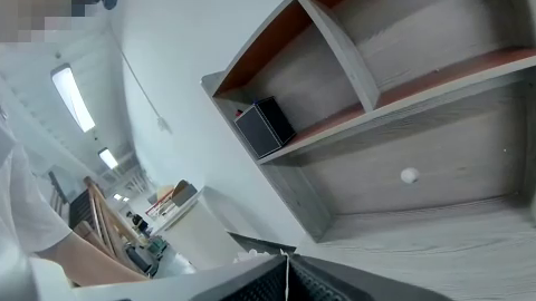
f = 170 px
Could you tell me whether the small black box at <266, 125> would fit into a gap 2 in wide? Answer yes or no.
No
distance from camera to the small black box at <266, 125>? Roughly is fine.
The depth of the small black box at <266, 125> is 36 cm.
